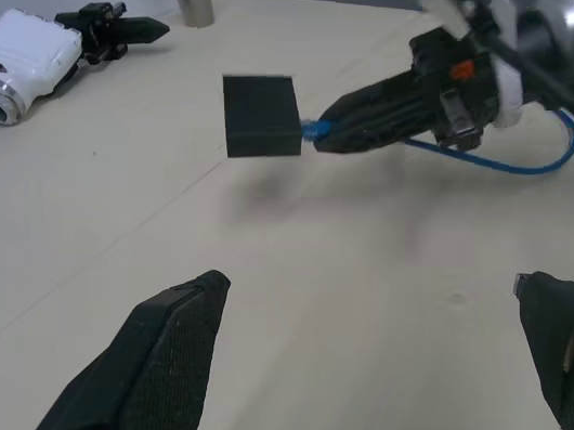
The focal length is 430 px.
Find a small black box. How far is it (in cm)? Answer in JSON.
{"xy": [262, 118], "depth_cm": 25.0}
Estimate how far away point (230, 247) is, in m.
0.275
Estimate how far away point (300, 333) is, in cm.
22.6
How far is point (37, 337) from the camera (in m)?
0.232
